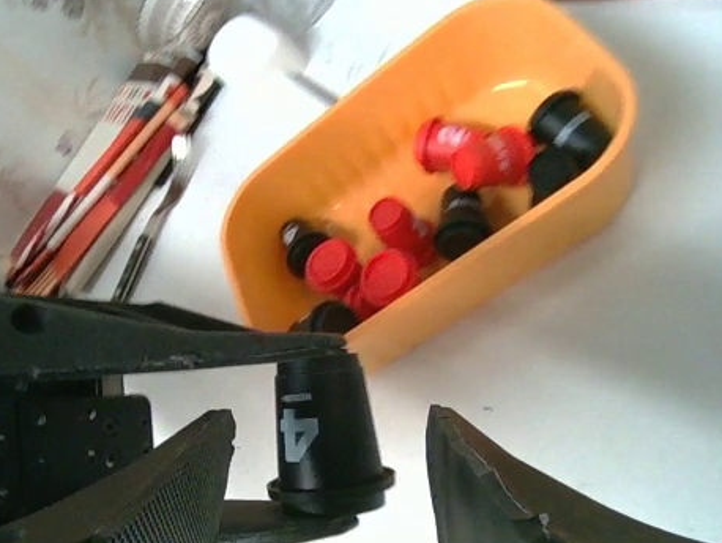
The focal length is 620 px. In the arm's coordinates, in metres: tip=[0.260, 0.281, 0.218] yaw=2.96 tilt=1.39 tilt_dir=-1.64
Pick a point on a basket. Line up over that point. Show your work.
Basket: pixel (498, 278)
Going straight down, the gripper lands at: (370, 461)
Error right in the image ≈ 0.007 m
Error up in the image ≈ 0.141 m
Image right, in the arm's axes = (cos(yaw), sin(yaw)) = (cos(2.96), sin(2.96)) = (-0.984, 0.181)
Image up, in the arm's axes = (-sin(yaw), cos(yaw)) = (-0.181, -0.984)
Move = error right × image right + error up × image up = 0.007 × (-0.984, 0.181) + 0.141 × (-0.181, -0.984) = (-0.032, -0.137) m
Goal = tip + move = (0.260, 0.281) + (-0.032, -0.137) = (0.228, 0.144) m
Distance to move = √((-0.032)² + (-0.137)²) = 0.141 m
Lined up to begin with (within 0.02 m)? 0.141 ≥ 0.02, so no
